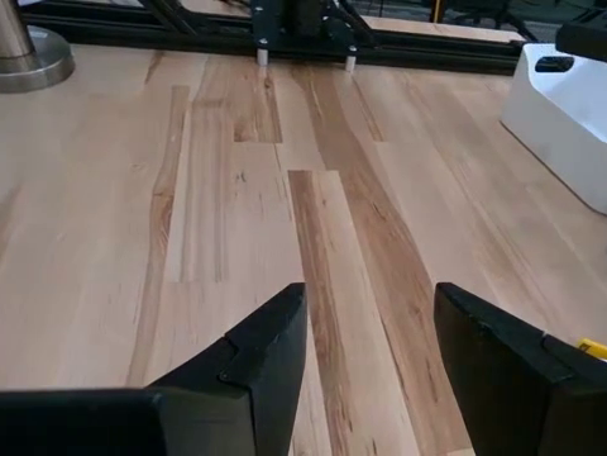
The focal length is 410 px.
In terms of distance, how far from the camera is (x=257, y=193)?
0.329m

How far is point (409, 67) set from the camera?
53.4 cm

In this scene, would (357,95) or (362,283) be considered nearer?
(362,283)

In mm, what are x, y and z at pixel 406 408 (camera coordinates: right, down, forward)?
(56, 97, 217)

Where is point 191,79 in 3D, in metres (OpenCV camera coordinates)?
(-0.118, -0.158, 0.446)

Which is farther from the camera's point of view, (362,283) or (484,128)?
(484,128)

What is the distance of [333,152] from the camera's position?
37.8cm

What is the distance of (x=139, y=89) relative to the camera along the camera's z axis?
419 mm

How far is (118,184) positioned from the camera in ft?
1.051

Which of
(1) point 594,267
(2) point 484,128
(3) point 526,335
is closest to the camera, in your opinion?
(3) point 526,335

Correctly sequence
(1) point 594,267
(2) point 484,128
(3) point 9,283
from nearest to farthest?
(3) point 9,283
(1) point 594,267
(2) point 484,128

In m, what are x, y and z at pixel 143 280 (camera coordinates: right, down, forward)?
(-0.098, 0.032, 0.261)

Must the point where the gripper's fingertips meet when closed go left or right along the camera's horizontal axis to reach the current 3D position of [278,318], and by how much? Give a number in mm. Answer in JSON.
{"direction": "left", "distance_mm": 25}

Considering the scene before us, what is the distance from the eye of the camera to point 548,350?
65 mm

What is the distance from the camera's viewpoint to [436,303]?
101 millimetres

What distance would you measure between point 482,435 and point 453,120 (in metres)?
0.425

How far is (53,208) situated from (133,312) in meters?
0.109

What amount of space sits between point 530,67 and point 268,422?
0.467 meters

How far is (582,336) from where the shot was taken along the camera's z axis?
0.258m

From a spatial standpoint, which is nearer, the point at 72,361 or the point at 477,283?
the point at 72,361

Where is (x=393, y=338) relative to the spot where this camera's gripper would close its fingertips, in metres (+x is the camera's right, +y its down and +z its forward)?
(0.035, 0.049, 0.138)

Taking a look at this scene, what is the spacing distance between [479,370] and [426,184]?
30.1cm

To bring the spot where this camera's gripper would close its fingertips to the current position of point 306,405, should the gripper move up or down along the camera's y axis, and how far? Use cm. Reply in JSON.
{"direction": "down", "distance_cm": 7.4}

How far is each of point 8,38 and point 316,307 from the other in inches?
14.46

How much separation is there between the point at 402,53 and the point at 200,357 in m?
0.542

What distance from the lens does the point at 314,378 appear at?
0.738 feet

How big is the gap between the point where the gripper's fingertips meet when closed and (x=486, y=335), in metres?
0.037
